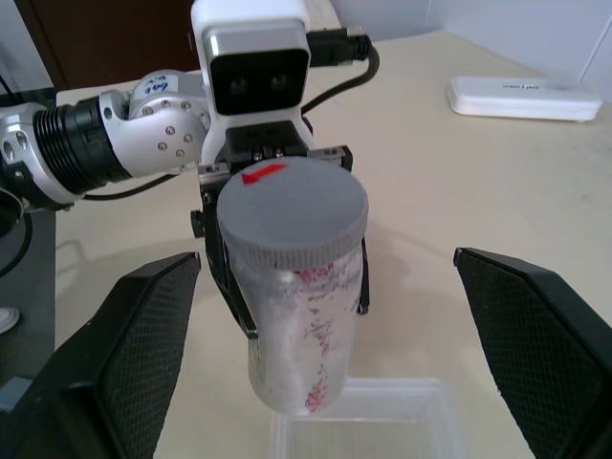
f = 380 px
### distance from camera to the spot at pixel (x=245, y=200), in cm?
10.5 cm.

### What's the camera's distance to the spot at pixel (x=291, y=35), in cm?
14.3 cm.

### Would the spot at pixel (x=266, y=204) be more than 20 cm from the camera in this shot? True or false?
False.

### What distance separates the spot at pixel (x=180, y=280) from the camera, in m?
0.092 m.

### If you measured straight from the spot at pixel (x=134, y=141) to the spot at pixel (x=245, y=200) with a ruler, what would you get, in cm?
14.8 cm.

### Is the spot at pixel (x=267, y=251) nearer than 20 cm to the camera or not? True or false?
True.

